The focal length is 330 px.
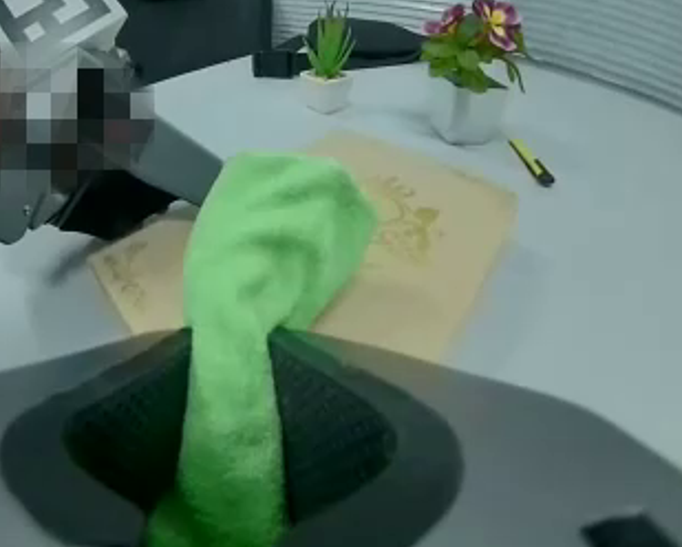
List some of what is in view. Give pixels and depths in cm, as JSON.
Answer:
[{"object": "cloth", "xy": [248, 318], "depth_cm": 10.4}, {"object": "book", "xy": [402, 239], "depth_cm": 18.1}]

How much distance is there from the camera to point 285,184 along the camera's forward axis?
0.11 m

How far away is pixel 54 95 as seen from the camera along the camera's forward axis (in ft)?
0.30

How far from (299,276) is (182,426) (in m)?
0.06

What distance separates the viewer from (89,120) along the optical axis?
106 millimetres

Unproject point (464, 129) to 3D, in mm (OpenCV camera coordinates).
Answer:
(139, -145, 341)

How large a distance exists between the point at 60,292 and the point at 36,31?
0.530 ft

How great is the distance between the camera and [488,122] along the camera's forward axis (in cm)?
34.3

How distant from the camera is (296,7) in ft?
2.74

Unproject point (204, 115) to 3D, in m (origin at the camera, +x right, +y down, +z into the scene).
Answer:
(-0.170, -0.199, 0.366)

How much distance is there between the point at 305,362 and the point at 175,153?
117 mm

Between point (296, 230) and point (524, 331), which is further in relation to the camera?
point (524, 331)

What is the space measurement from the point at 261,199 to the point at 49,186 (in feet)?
0.39

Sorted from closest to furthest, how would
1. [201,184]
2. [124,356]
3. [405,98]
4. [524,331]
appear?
1. [124,356]
2. [201,184]
3. [524,331]
4. [405,98]

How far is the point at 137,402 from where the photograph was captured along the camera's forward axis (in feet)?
0.24

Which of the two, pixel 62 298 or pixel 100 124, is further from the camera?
pixel 62 298

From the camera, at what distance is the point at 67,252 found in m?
0.19

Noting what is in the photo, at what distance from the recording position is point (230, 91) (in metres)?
0.43
